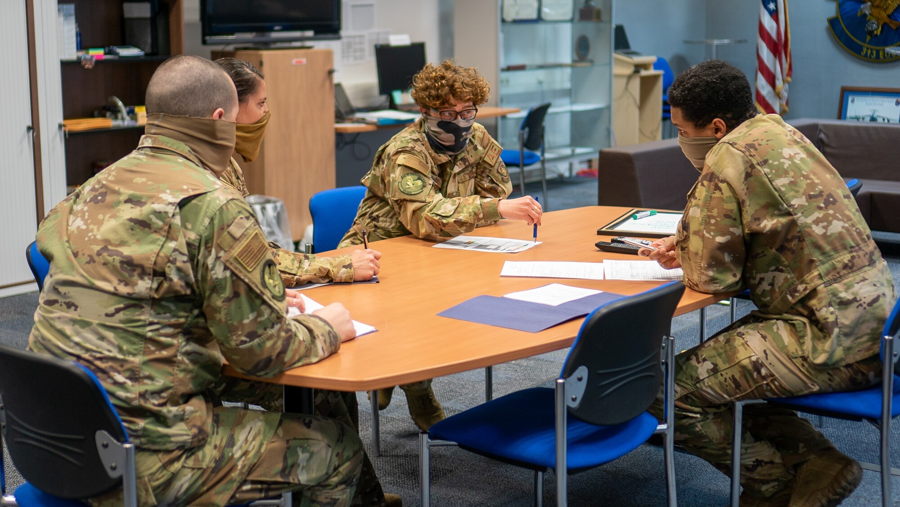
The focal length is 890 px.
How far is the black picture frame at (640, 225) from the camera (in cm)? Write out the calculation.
Edges: (598, 229), (674, 234)
True size ≈ 25.0 cm
Apparent size = √((674 - 598)² + (234 - 229)²) = 76 px
Depth = focal length · true size / apparent size = 890 · 25.0 / 76 = 292.8 cm
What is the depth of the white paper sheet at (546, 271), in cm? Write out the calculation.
Edges: (502, 267), (604, 271)
True size ≈ 27.2 cm
Apparent size = √((604 - 502)² + (271 - 267)²) = 102 px
Depth = focal length · true size / apparent size = 890 · 27.2 / 102 = 237.3 cm
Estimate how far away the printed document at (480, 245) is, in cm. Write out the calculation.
Edges: (433, 246), (541, 242)
True size ≈ 33.3 cm
Apparent size = √((541 - 433)² + (246 - 242)²) = 108 px
Depth = focal length · true size / apparent size = 890 · 33.3 / 108 = 274.4 cm
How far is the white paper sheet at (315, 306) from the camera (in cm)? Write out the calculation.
Edges: (289, 306), (375, 331)
True size ≈ 19.9 cm
Apparent size = √((375 - 289)² + (331 - 306)²) = 90 px
Depth = focal length · true size / apparent size = 890 · 19.9 / 90 = 196.8 cm
